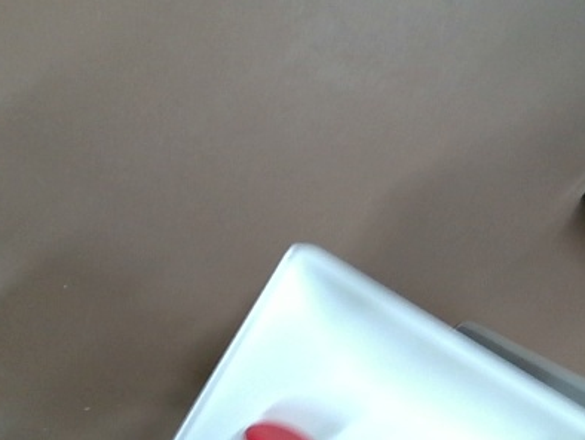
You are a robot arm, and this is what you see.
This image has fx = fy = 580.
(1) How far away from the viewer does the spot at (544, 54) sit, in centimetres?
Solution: Roughly 43.6 centimetres.
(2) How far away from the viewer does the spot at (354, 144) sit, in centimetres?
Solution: Roughly 43.3 centimetres.
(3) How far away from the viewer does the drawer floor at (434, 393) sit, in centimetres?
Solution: Roughly 28.5 centimetres.
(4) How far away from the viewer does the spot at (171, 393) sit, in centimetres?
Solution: Roughly 43.6 centimetres.
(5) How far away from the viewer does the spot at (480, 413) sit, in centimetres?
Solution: Roughly 28.9 centimetres.
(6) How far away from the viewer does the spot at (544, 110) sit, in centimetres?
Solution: Roughly 43.9 centimetres.
